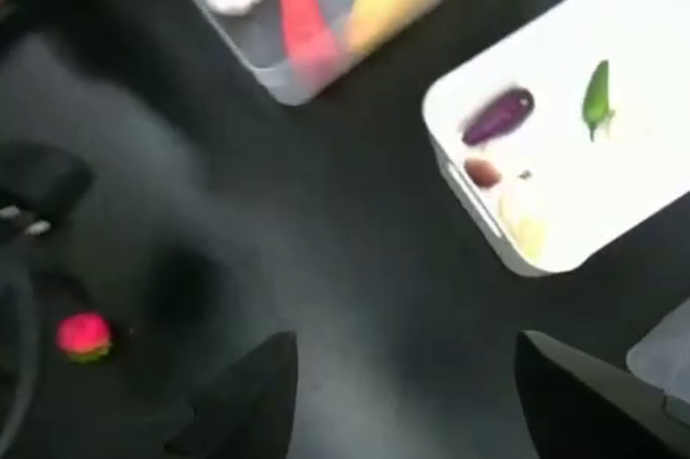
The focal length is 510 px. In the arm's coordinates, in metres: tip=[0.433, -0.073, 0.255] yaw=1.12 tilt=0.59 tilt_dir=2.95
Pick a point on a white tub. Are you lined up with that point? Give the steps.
White tub: at (622, 130)
Going straight down, the gripper lands at: (449, 376)
Error right in the image: about 0.130 m
Error up in the image: about 0.173 m
Image right, in the arm's axes = (cos(yaw), sin(yaw)) = (cos(1.12), sin(1.12)) = (0.436, 0.900)
Image up, in the arm's axes = (-sin(yaw), cos(yaw)) = (-0.900, 0.436)
Move = error right * image right + error up * image up = 0.130 * (0.436, 0.900) + 0.173 * (-0.900, 0.436) = (-0.099, 0.192) m
New position = tip + move = (0.433, -0.073) + (-0.099, 0.192) = (0.334, 0.119) m
Distance to move = sqrt((-0.099)^2 + 0.192^2) = 0.216 m
Lined up (within 0.02 m)? 0.216 >= 0.02, so no
